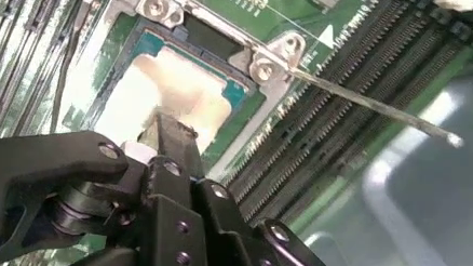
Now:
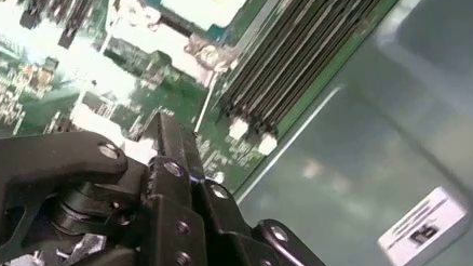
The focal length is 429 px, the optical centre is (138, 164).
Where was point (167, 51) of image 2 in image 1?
hidden
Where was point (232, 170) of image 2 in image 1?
out of view
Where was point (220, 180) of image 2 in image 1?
out of view
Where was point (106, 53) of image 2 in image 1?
hidden
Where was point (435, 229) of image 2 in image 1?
out of view
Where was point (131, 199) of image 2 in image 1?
on the gripper
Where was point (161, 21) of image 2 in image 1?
hidden
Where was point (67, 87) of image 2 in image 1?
hidden
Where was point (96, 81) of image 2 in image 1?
hidden
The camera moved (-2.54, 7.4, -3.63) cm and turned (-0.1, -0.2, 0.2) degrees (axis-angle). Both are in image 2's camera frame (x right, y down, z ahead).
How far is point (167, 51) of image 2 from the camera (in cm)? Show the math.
In image 1: hidden, so can't triangulate
Depth ≈ 22.7 cm
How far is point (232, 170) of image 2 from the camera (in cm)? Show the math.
In image 1: out of view, so can't triangulate
Depth ≈ 27.4 cm
